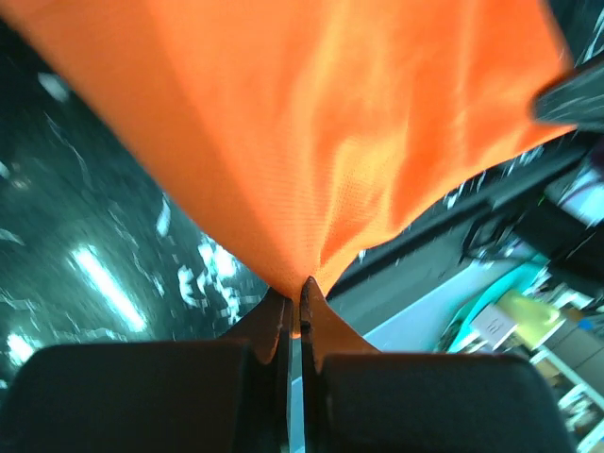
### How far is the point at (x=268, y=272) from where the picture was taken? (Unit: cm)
12.8 centimetres

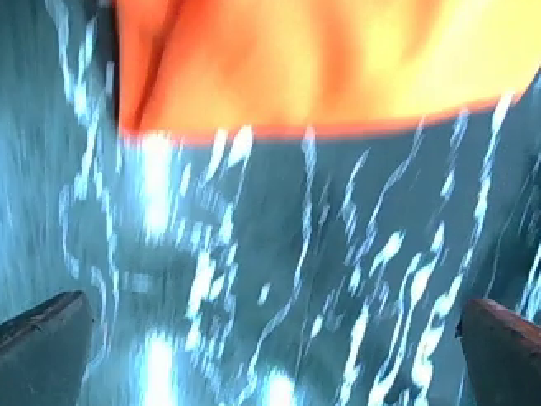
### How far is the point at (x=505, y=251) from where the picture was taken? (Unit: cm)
41.8 centimetres

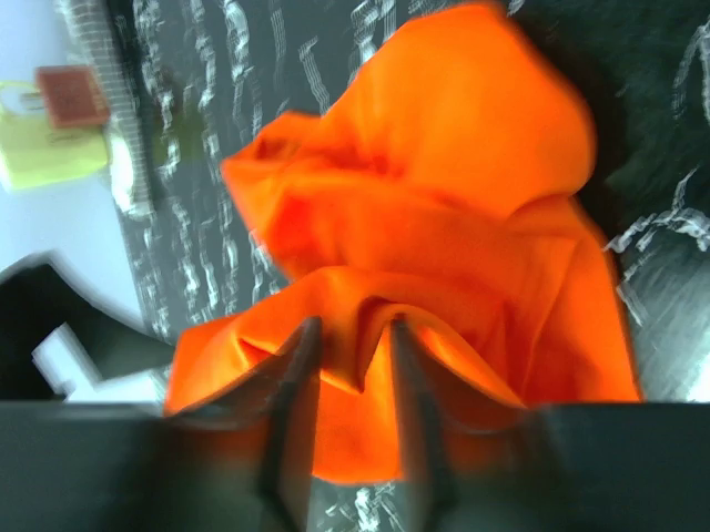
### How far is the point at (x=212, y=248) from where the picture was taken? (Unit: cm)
44.1 centimetres

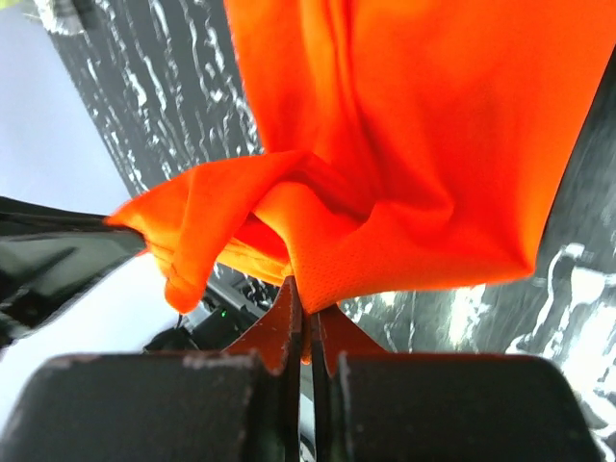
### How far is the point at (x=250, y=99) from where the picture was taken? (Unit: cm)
24.4 centimetres

